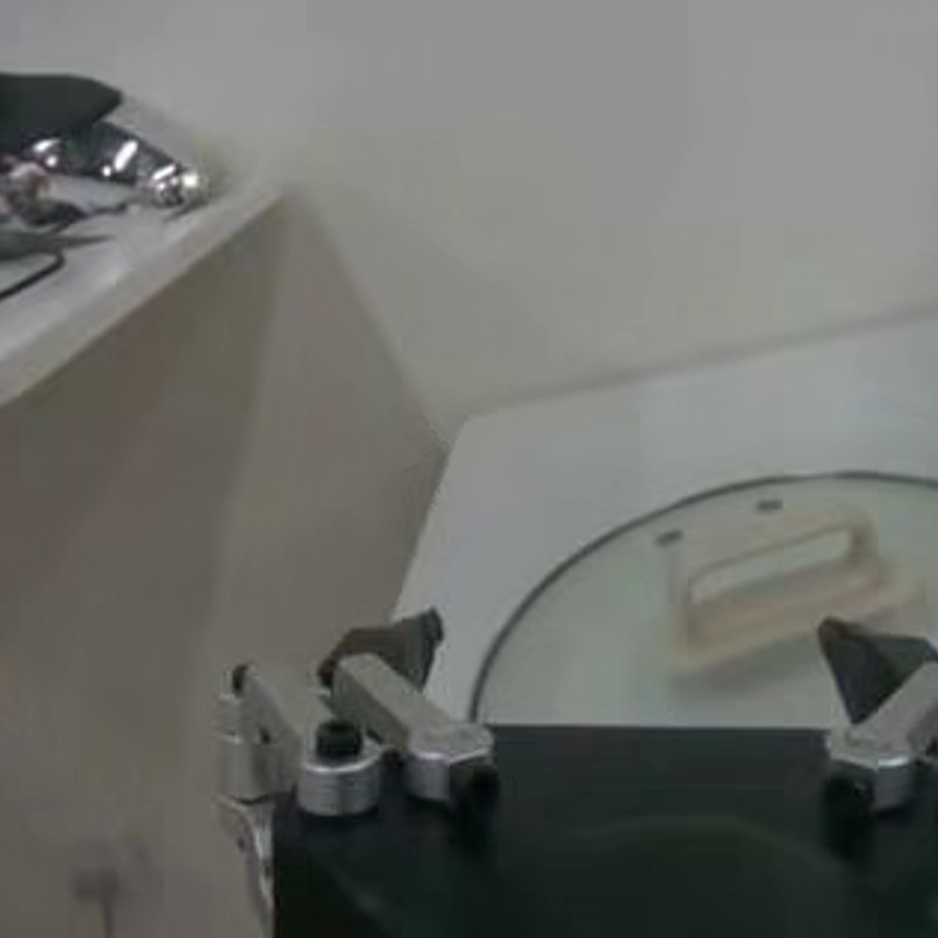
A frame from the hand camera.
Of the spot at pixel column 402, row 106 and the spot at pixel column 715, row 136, the spot at pixel column 715, row 136 is lower.
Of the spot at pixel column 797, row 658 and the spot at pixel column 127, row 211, the spot at pixel column 797, row 658 is lower.
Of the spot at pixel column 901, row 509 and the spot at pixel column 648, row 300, the spot at pixel column 901, row 509 is lower.
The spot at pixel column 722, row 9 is 8.9 in above the work surface.
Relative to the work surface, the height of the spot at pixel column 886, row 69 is 6.6 in.
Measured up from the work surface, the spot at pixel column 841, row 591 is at 1.4 in.
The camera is 11.8 in above the work surface.
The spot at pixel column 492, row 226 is 5.1 in above the work surface.
